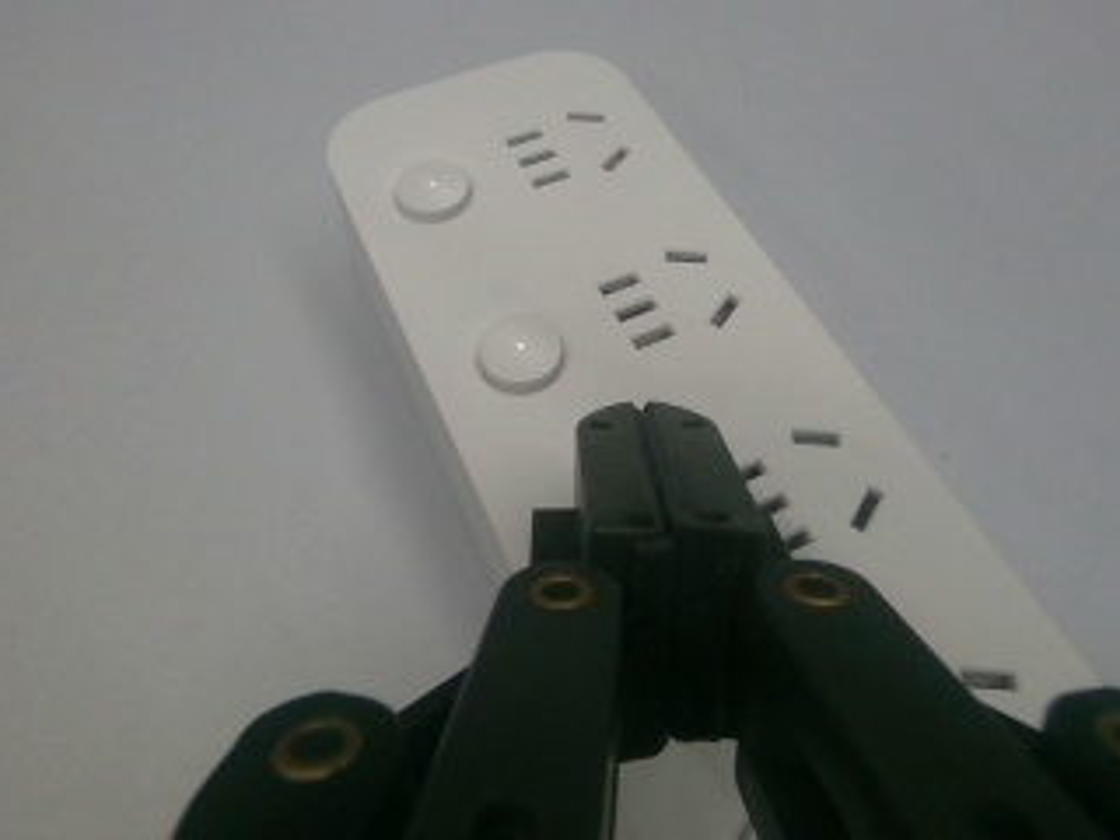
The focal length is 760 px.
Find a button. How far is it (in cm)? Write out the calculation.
Position in the image: (523, 351)
Edges: (477, 355), (561, 355)
Size in pixels = 561 - 477 = 84 px
Actual size: about 1.4 cm
Depth = focal length * actual size / size in pixels = 760 * 1.4 / 84 = 12.7 cm
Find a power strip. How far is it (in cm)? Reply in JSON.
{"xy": [586, 292], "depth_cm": 13.5}
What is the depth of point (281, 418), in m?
0.159
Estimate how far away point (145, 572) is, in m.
0.143
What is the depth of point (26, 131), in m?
0.201
